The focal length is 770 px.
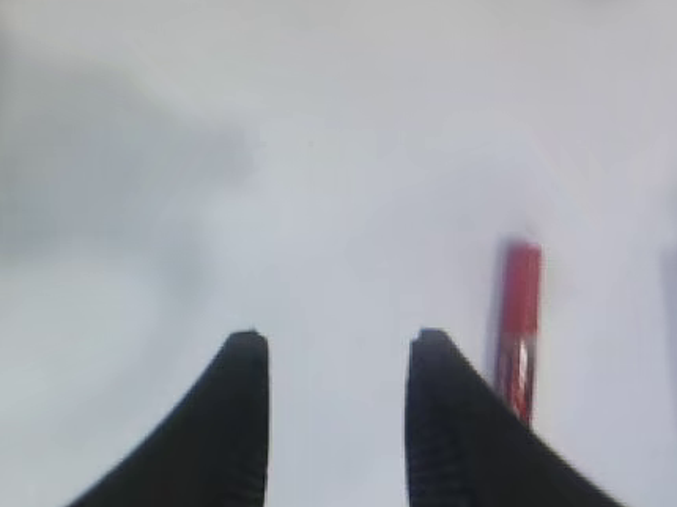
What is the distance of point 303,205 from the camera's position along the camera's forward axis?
27.6 centimetres

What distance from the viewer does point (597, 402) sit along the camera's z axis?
0.963 ft

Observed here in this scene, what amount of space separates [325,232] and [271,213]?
0.020 metres

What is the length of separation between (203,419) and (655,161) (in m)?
0.242

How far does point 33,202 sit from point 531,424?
0.193m

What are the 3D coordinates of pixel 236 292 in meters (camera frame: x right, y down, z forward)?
(-0.036, 0.014, 0.276)

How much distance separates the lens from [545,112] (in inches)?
11.11

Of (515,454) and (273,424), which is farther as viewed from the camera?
(273,424)

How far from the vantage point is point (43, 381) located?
272 mm

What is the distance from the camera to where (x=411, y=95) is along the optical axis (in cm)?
27.7

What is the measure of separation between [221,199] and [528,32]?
12.7cm

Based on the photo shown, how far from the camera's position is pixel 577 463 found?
29.5cm

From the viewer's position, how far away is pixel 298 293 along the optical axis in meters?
0.278

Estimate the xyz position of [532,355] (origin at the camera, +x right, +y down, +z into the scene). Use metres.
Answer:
(0.069, 0.035, 0.281)

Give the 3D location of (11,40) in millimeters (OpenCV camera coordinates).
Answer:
(-113, -74, 262)

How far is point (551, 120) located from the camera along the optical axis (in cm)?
28.3

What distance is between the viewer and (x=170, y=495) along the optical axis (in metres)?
0.078

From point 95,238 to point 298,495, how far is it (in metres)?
0.116

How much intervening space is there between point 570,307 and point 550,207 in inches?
1.48

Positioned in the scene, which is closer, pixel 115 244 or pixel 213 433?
pixel 213 433
